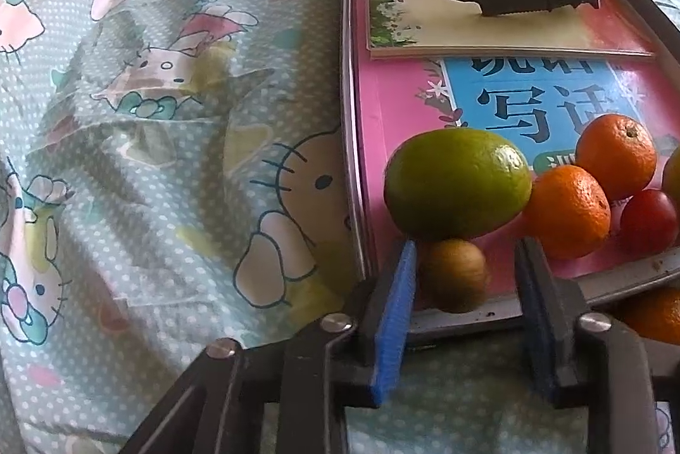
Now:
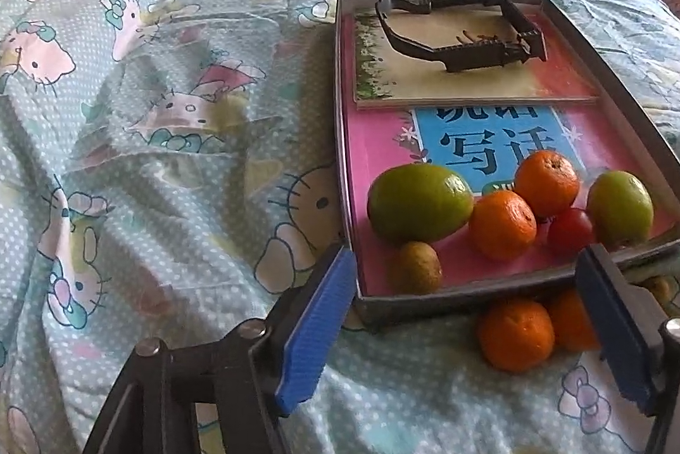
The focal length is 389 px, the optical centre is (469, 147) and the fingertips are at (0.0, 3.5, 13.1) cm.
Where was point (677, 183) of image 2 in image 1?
out of view
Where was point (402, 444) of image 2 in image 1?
out of view
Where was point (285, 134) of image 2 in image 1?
[276, 90]
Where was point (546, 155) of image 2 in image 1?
[617, 121]
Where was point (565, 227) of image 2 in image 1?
[639, 214]
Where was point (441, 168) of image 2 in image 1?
[485, 135]
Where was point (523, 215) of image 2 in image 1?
[596, 200]
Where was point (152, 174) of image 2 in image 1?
[114, 149]
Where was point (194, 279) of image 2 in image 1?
[153, 291]
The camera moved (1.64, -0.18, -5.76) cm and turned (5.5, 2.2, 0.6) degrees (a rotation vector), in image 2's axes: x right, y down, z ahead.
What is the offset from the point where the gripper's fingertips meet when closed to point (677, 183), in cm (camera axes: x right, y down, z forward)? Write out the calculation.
In image 1: out of view, so can't triangulate
Depth: about 25.6 cm
Right of the camera: about 15.3 cm
Down from the camera: about 2.6 cm
Offset = (right, down, depth) - fingertips = (15.3, 2.6, 25.6) - (0.0, 3.5, 13.1) = (15.3, -0.9, 12.5) cm
Between the fingers? no
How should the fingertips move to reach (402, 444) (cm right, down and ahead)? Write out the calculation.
In image 1: out of view, so can't triangulate
Depth: about 13.3 cm
Right of the camera: about -2.9 cm
Down from the camera: about 13.0 cm
Offset = (right, down, depth) - fingertips = (-2.9, 13.0, 13.3) - (0.0, 3.5, 13.1) = (-2.9, 9.5, 0.2) cm
Between the fingers? no
